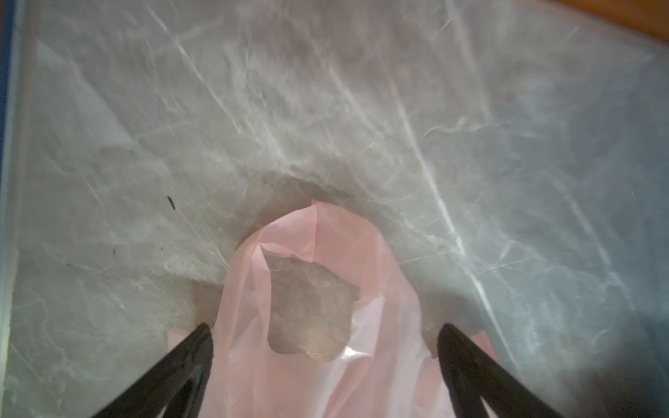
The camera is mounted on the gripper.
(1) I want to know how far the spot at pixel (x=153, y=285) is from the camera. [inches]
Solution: About 8.3 inches.
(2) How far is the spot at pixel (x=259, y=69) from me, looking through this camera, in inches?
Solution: Roughly 7.7 inches from the viewpoint.
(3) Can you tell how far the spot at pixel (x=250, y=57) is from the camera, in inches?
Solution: It's roughly 7.7 inches from the lens.
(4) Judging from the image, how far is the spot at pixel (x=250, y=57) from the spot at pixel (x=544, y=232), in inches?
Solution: Best guess: 12.3 inches.
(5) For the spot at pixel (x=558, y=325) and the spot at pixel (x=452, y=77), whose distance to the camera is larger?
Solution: The spot at pixel (x=558, y=325), I'd say.
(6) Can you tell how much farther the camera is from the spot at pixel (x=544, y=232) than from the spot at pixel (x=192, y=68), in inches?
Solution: The gap is 1.5 inches.
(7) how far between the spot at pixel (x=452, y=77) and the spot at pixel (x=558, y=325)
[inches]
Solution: I get 10.2 inches.
